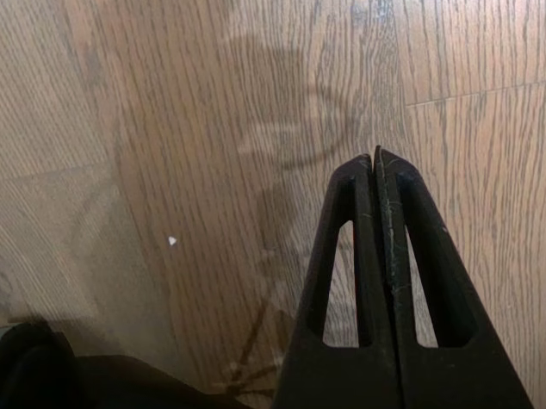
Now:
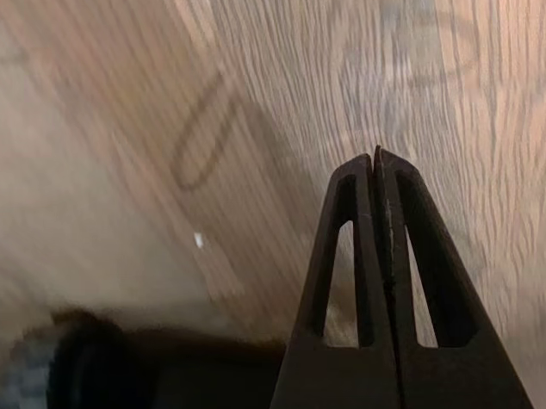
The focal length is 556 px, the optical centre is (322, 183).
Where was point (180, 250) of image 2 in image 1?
[153, 251]
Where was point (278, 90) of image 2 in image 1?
[264, 81]
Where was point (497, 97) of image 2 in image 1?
[446, 110]
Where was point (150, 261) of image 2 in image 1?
[121, 261]
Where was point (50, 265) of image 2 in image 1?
[26, 254]
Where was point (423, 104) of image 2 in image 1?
[384, 110]
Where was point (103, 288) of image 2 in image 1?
[69, 293]
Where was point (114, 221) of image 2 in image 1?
[99, 206]
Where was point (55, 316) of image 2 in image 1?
[12, 319]
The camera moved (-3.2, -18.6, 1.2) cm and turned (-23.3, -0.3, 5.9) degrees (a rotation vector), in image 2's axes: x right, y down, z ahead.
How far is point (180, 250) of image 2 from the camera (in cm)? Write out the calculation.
In image 1: (153, 251)
Lens distortion: small
Without the rotation = (153, 251) rotated by (23.3, 0.3, -5.9) degrees = (148, 38)
Shift in y = 38 - 250 = -212 px
Pixels from centre = 38 - 183 = -145 px
Depth = (focal length * move down - pixels from centre * move ahead) / shift = (556 * (-18.6) - (-145) * 1.2) / (-212) = (-10341.6 - (-174)) / (-212) = -10167.6 / (-212) = 48.0 cm
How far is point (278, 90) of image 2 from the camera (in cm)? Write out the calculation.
In image 1: (264, 81)
Lens distortion: small
Without the rotation = (264, 81) rotated by (23.3, 0.3, -5.9) degrees = (232, -179)
Shift in y = -179 - 90 = -269 px
Pixels from centre = -179 - 183 = -362 px
Depth = (focal length * move down - pixels from centre * move ahead) / shift = (556 * (-18.6) - (-362) * 1.2) / (-269) = (-10341.6 - (-434.4)) / (-269) = -9907.2 / (-269) = 36.8 cm
